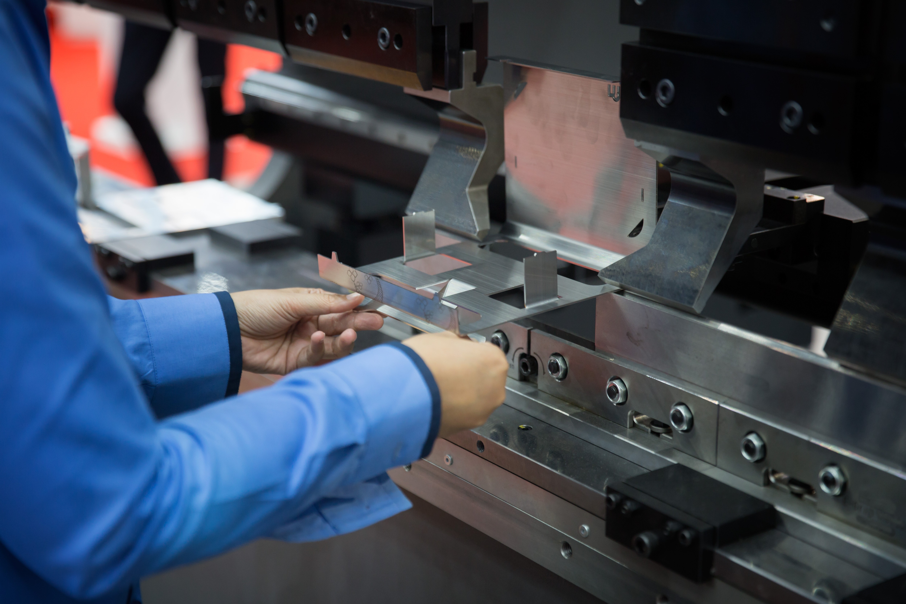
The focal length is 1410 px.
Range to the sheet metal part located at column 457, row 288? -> That's 1.470 metres.
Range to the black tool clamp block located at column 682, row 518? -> That's 1.235 metres.
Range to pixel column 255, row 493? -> That's 1.140 metres.
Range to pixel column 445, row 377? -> That's 1.241 metres.
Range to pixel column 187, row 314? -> That's 1.488 metres.
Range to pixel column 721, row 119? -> That's 1.253 metres.
